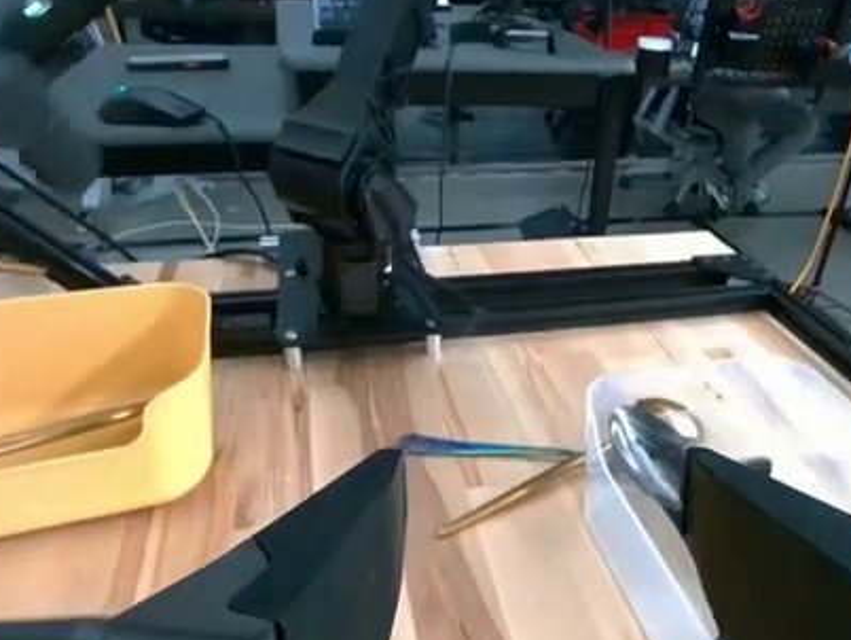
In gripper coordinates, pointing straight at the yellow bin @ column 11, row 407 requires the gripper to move down.
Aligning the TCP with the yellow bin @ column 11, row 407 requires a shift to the left.
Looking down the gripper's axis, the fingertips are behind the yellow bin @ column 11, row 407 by 0.29 m.
